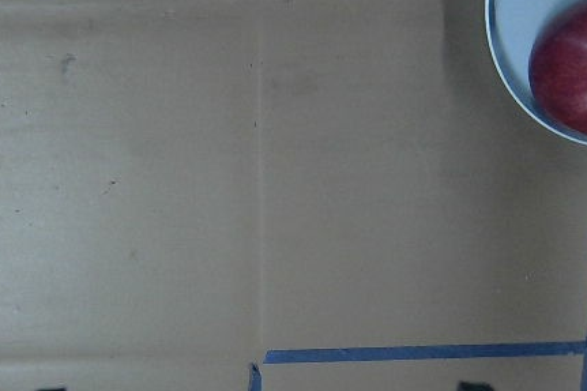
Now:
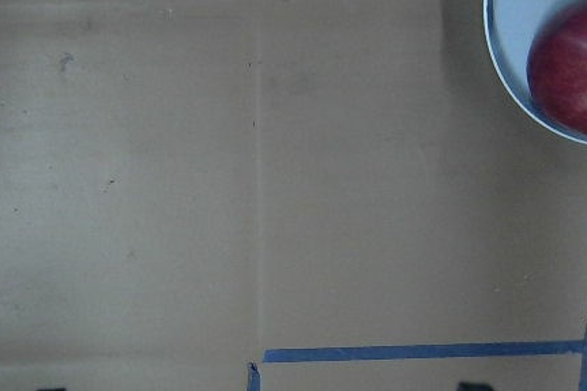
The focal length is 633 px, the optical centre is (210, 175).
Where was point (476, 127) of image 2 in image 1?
[477, 128]
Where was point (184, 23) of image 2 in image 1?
[185, 24]
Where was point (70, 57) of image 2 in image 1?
[71, 58]
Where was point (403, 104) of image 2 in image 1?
[405, 105]
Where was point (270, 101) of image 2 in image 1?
[271, 102]
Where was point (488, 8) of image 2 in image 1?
[489, 10]
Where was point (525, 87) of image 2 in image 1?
[526, 88]
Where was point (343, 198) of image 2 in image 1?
[345, 199]
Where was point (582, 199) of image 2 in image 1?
[583, 200]
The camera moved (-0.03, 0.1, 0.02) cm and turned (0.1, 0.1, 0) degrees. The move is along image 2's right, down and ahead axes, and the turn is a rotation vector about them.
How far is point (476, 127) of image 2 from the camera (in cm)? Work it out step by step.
In image 1: (477, 128)
Lens distortion: small
Without the rotation = (477, 128) rotated by (-0.1, -0.1, 0) degrees = (476, 129)
Disparity in y = 129 - 127 = 2 px, too small to triangulate
Depth: about 40.6 cm
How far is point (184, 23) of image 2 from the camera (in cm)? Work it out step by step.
In image 1: (185, 24)
Lens distortion: small
Without the rotation = (185, 24) rotated by (-0.1, -0.1, 0) degrees = (184, 25)
Disparity in y = 25 - 23 = 2 px, too small to triangulate
Depth: about 39.1 cm
